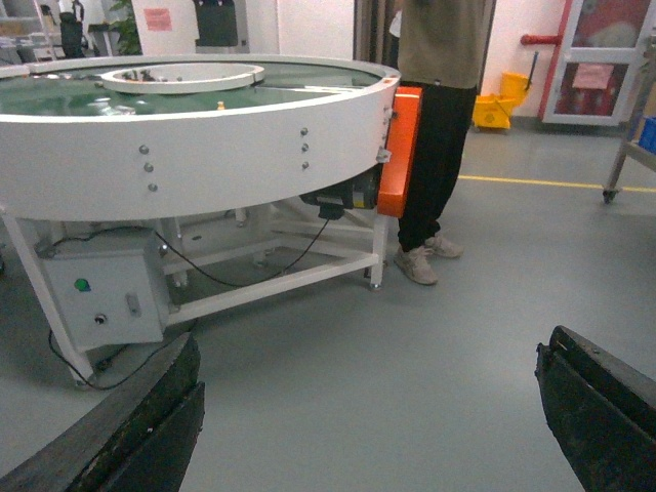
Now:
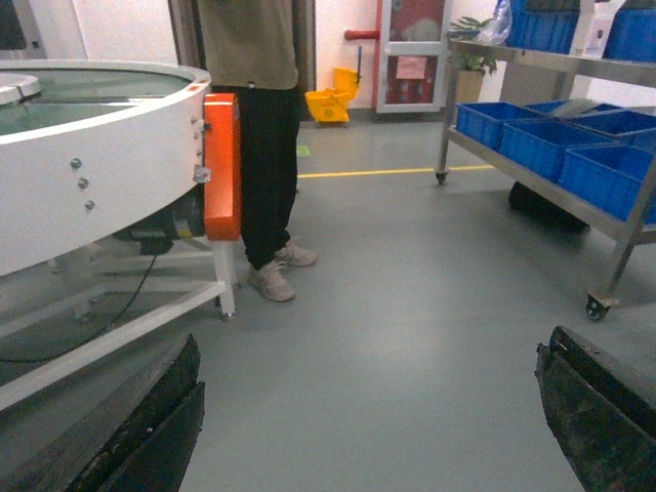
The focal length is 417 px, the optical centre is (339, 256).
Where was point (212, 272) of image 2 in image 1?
[369, 245]
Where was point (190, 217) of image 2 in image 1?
[366, 191]
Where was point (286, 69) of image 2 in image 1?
[471, 70]
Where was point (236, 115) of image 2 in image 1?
[419, 107]
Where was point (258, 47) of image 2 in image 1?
[450, 48]
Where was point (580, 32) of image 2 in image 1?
out of view
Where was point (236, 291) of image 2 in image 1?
[384, 267]
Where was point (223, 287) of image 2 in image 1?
[376, 259]
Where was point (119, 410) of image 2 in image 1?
on the gripper
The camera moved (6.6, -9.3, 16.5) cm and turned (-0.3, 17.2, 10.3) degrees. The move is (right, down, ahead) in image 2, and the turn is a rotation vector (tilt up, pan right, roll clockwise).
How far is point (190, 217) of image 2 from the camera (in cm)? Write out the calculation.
In image 1: (366, 191)
Lens distortion: small
With the camera's turn undone = (366, 191) rotated by (0.3, -17.2, -10.3) degrees = (227, 194)
Shift in x = 227 - 190 = 37 px
Pixels from centre = 227 - 339 = -112 px
Depth = (focal length * move right - pixels from centre * move ahead) / shift = (417 * 6.6 - (-112) * 16.5) / 37 = (2752.2 - (-1848)) / 37 = 4600.2 / 37 = 124.3 cm
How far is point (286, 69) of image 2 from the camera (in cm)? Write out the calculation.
In image 1: (471, 70)
Lens distortion: small
With the camera's turn undone = (471, 70) rotated by (0.3, -17.2, -10.3) degrees = (309, 65)
Shift in x = 309 - 286 = 23 px
Pixels from centre = 309 - 339 = -30 px
Depth = (focal length * move right - pixels from centre * move ahead) / shift = (417 * 6.6 - (-30) * 16.5) / 23 = (2752.2 - (-495)) / 23 = 3247.2 / 23 = 141.2 cm
